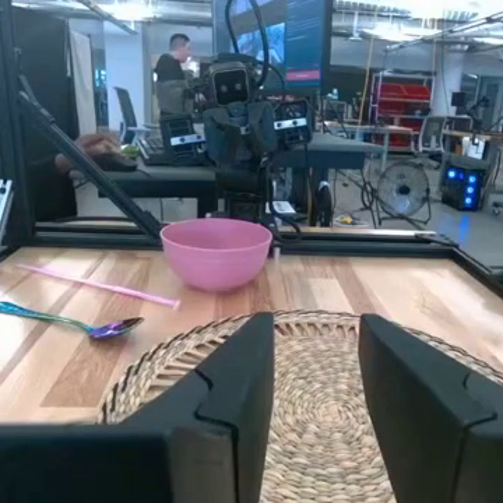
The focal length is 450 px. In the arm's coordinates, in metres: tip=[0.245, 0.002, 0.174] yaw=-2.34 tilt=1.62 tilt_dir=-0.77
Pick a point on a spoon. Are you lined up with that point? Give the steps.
Spoon: pixel (120, 327)
Spot straight below the gripper: below the picture
Gap right in the picture ≈ -0.164 m
Gap up in the picture ≈ 0.338 m
Picture right, in the arm's axes = (cos(yaw), sin(yaw)) = (cos(-2.34), sin(-2.34)) = (-0.696, -0.718)
Picture up, in the arm's axes = (-sin(yaw), cos(yaw)) = (0.718, -0.696)
Move = gap right × picture right + gap up × picture up = -0.164 × (-0.696, -0.718) + 0.338 × (0.718, -0.696) = (0.357, -0.117) m
Target = tip + move = (0.245, 0.002) + (0.357, -0.117) = (0.602, -0.115) m
Length of the move = √(0.357² + (-0.117)²) = 0.376 m
Lined up (within 0.02 m)? 0.376 ≥ 0.02, so no
